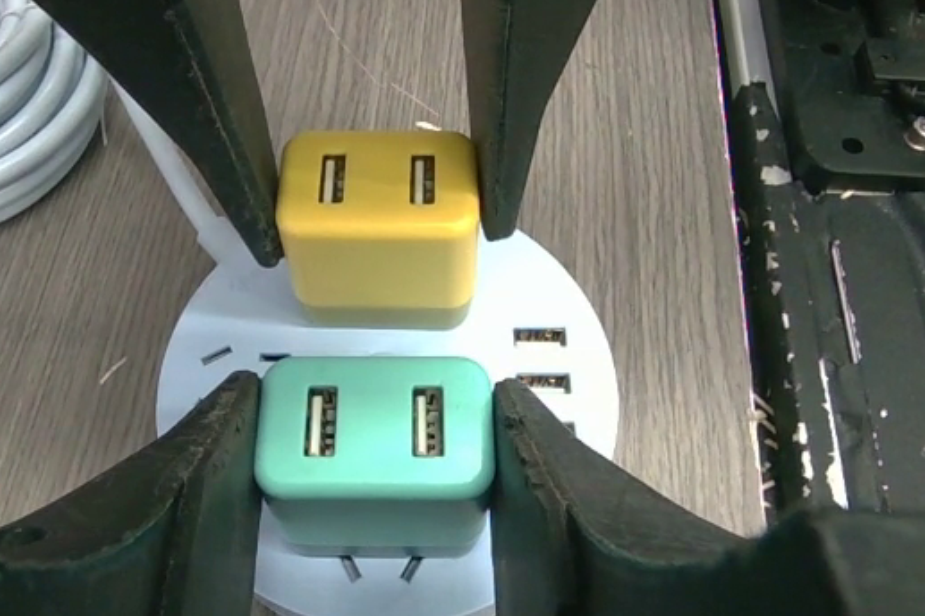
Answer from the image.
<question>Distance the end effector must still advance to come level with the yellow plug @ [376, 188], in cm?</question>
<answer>~2.6 cm</answer>
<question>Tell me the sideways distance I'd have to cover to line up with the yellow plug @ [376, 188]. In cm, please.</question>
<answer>right by 0.1 cm</answer>
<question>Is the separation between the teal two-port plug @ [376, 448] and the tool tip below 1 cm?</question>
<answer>nope</answer>
